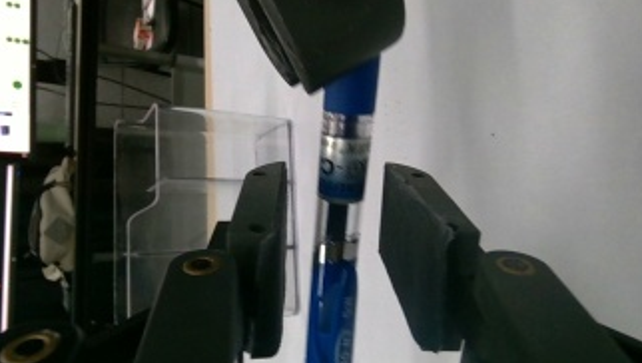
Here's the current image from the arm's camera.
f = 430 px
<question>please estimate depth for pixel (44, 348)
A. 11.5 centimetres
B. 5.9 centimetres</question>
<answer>B. 5.9 centimetres</answer>
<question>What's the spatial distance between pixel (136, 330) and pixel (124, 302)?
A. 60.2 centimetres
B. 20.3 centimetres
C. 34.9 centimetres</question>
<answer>B. 20.3 centimetres</answer>
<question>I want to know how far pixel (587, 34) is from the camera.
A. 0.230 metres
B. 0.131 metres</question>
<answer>B. 0.131 metres</answer>
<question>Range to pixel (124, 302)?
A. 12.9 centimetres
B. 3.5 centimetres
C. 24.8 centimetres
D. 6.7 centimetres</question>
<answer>C. 24.8 centimetres</answer>
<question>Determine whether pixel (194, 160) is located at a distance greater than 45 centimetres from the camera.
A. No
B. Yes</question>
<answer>A. No</answer>
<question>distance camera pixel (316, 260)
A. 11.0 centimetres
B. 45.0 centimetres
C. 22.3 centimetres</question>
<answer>A. 11.0 centimetres</answer>
